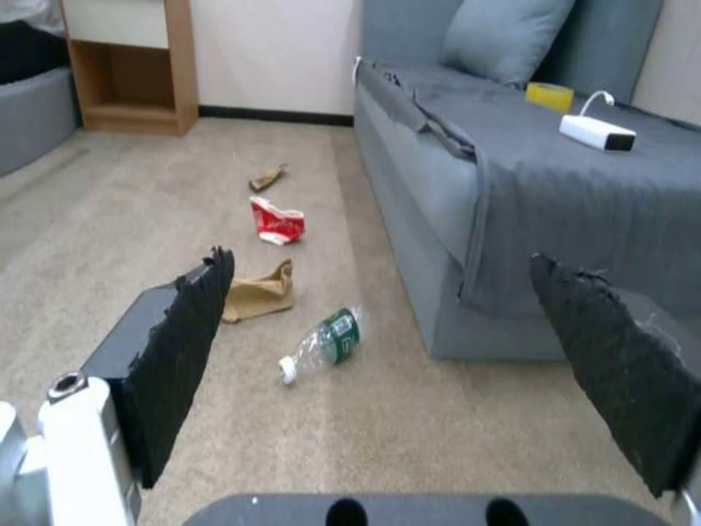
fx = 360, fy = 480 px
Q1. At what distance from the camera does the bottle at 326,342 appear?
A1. 645 mm

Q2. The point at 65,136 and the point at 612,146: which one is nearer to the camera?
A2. the point at 612,146

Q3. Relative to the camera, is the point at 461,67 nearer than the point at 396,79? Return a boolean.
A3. false

